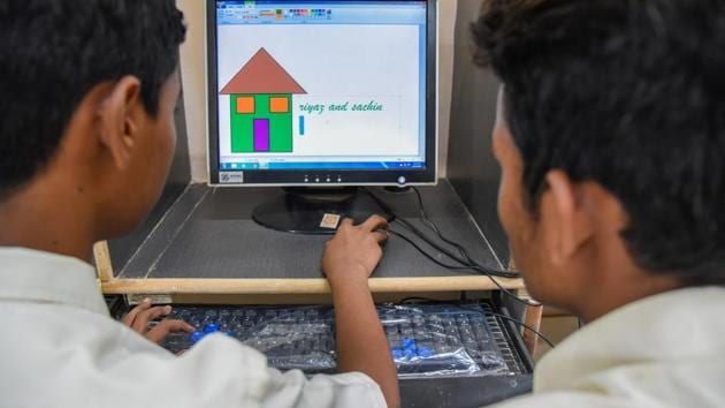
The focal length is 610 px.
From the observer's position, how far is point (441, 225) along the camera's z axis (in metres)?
1.22

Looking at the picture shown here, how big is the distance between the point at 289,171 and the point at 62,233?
630 mm

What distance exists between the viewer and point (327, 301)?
1.42 meters

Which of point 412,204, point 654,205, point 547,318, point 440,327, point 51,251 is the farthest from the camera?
point 547,318

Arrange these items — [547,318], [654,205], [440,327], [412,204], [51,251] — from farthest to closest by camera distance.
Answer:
[547,318] > [412,204] > [440,327] > [51,251] > [654,205]

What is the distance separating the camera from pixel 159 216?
124 cm

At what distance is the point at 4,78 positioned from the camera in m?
0.52

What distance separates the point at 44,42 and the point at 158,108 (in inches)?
6.0

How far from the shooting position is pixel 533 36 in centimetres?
50

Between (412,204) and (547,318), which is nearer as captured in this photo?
(412,204)

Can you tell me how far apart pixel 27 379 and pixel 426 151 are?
843mm

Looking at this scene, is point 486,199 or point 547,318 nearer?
point 486,199

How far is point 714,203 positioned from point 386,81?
0.80 metres

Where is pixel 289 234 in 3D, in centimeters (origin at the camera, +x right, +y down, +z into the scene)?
(-14, 6, 116)

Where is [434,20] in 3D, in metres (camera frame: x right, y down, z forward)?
(0.14, -0.35, 1.17)

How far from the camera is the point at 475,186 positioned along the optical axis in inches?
48.3

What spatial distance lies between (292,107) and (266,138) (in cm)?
8

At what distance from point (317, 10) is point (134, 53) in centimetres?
64

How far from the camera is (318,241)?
3.69 ft

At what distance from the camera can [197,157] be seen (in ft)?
4.92

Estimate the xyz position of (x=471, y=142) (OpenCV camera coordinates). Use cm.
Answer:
(23, -13, 128)

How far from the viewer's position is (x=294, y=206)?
1.27 meters
